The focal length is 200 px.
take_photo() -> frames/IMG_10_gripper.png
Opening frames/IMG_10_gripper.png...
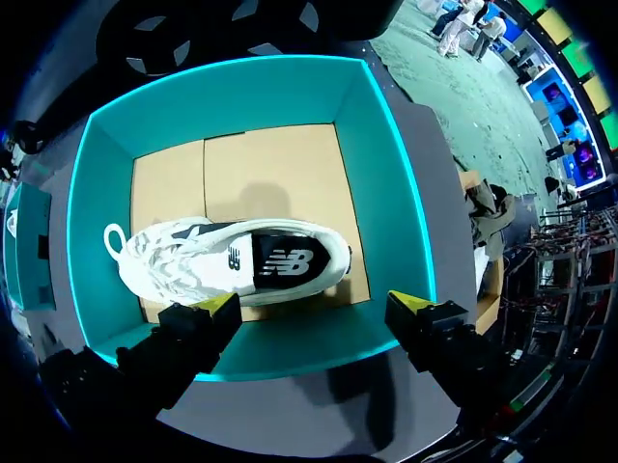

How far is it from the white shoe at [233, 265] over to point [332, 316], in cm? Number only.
13.8

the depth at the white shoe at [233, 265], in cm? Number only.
16.1

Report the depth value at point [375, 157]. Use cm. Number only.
21.2

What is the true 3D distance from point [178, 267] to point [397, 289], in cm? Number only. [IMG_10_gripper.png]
22.7

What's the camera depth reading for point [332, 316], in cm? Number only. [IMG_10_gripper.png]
23.0

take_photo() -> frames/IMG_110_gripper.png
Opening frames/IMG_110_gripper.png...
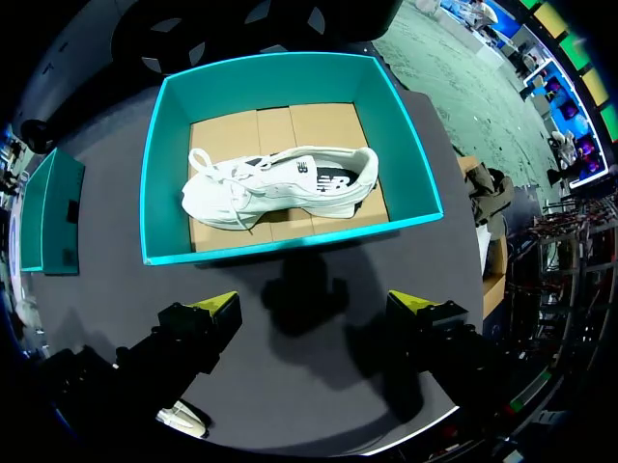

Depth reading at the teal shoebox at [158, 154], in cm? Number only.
21.5

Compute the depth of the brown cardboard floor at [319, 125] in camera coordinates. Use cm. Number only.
37.2

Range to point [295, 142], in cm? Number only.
35.9

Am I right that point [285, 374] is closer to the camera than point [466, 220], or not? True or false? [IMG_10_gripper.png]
True

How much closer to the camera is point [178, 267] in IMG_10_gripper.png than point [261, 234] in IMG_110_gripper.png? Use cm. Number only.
16.1

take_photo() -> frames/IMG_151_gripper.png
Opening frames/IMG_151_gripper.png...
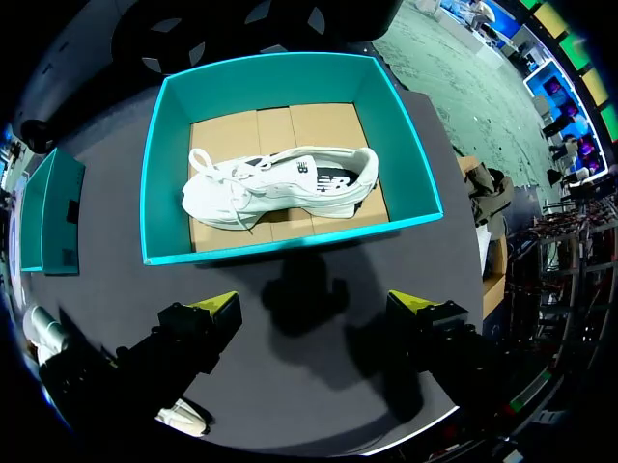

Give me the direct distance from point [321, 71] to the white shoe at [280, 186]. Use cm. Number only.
23.8

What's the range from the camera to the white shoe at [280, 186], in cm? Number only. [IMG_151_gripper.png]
24.0

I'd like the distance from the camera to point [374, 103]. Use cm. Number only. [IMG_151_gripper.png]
31.8

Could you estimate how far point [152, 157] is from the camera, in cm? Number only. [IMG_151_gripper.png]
19.7

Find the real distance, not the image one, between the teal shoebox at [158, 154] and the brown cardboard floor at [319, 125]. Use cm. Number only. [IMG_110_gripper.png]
29.2

